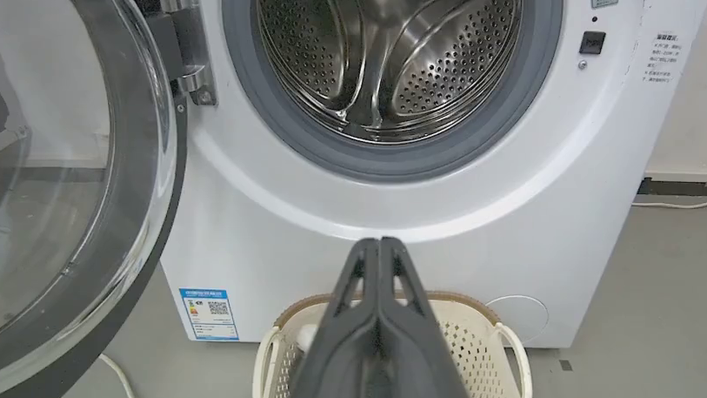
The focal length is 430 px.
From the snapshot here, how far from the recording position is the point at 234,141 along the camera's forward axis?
0.51 meters

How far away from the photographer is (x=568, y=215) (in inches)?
19.78

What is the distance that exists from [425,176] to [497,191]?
92 mm

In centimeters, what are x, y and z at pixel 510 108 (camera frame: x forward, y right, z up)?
(46.4, 17.3, 10.0)

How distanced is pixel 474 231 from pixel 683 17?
1.007 ft

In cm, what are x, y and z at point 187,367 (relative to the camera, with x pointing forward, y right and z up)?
(67.2, -26.2, -26.6)

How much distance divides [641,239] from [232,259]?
35.18 inches

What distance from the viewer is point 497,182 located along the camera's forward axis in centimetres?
50.7

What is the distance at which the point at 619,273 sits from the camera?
0.82 m

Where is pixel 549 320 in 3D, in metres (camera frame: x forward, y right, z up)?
(0.602, 0.292, -0.182)

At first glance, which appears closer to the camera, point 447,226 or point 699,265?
point 447,226

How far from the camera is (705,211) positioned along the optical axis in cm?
99.5

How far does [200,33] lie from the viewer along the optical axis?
450 millimetres

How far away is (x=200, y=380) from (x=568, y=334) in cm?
57.2

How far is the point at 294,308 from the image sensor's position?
559mm

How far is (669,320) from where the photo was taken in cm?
70.6

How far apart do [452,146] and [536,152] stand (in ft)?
0.32

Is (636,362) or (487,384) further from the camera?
(636,362)

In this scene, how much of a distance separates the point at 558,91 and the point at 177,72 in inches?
15.38

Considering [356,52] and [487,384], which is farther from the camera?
[356,52]

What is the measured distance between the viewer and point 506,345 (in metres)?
0.64

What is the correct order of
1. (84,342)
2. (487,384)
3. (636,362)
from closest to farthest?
(84,342) → (487,384) → (636,362)

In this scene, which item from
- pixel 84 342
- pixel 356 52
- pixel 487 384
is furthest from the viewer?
pixel 356 52
